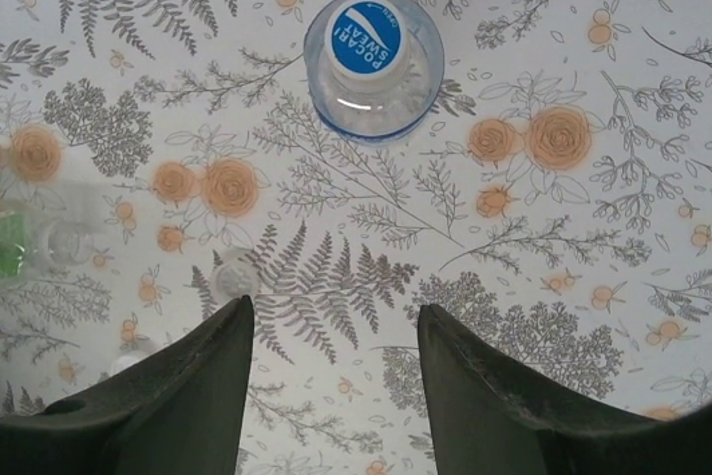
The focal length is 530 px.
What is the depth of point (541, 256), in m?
0.340
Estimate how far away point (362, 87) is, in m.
0.196
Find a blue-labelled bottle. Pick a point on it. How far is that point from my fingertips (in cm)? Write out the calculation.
Where the fingertips would meet: pixel (335, 312), depth ≈ 14.9 cm
Blue-labelled bottle: pixel (372, 48), depth ≈ 18.3 cm
Forward = object depth − fingertip depth = 18.3 − 14.9 = 3.4 cm
Right of the fingertips ≈ 1.3 cm
Down from the fingertips ≈ -8.7 cm
Straight-line distance = √(forward² + right² + down²) = √(3.4² + 1.3² + (-8.7)²) = 9.4 cm
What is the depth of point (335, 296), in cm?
36.1
